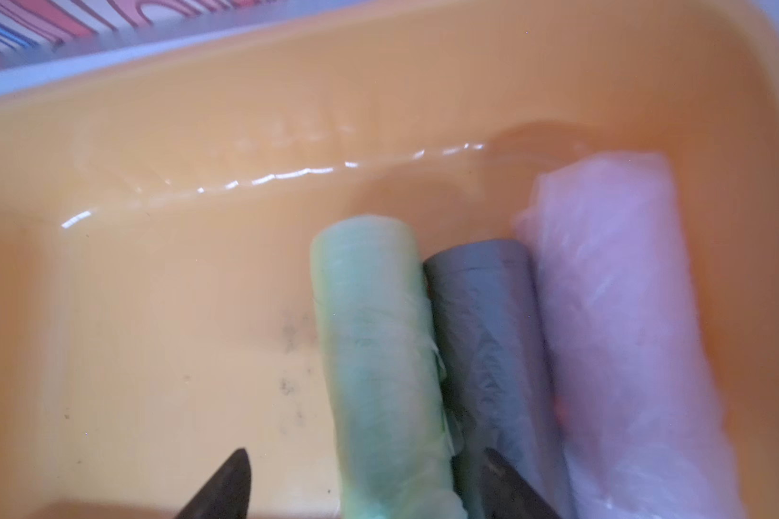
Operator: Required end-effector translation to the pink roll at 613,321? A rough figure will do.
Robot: 3 inches to the right, then 1 inch up, then 1 inch forward
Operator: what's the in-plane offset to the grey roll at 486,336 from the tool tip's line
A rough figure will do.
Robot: 2 inches to the right, then 1 inch up
